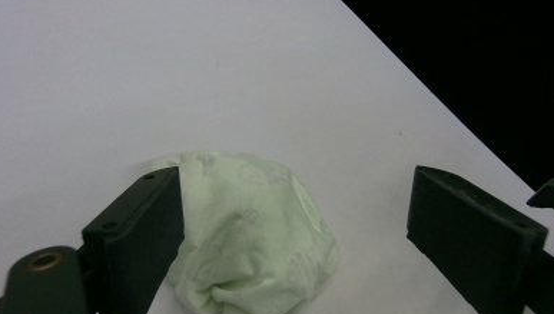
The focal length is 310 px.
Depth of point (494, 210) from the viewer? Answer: roughly 73 mm
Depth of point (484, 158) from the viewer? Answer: roughly 426 mm
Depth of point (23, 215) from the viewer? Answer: roughly 168 mm
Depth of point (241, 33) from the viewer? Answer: roughly 357 mm
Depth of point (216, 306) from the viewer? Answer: roughly 161 mm
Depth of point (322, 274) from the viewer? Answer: roughly 177 mm
